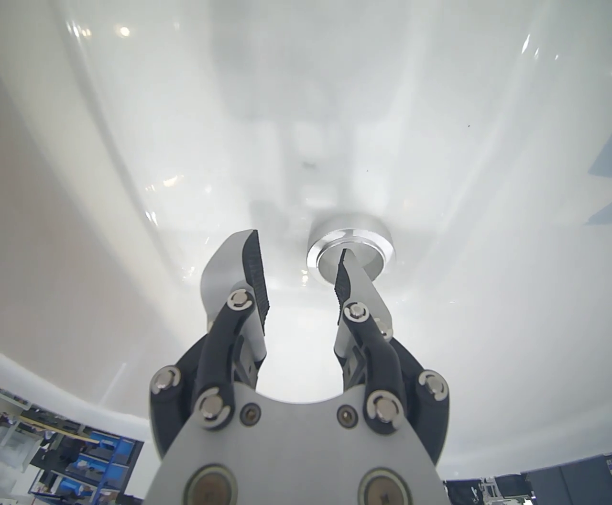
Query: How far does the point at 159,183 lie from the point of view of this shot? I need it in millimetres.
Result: 121
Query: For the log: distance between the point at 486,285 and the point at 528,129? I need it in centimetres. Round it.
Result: 10
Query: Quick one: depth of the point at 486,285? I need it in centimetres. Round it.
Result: 15
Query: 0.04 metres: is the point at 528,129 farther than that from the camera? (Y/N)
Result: Y.
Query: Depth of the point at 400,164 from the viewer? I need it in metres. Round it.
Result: 0.10
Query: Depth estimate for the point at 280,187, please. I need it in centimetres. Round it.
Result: 12
